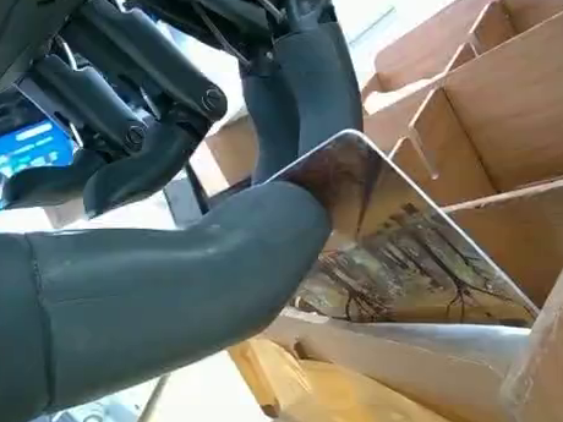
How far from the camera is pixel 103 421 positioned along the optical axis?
0.321 meters

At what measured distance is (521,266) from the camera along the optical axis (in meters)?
0.127

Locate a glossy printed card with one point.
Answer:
[408, 251]

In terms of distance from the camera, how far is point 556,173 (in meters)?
0.187

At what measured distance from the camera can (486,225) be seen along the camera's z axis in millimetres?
128

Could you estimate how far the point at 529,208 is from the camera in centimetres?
11.6

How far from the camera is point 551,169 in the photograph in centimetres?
18.8
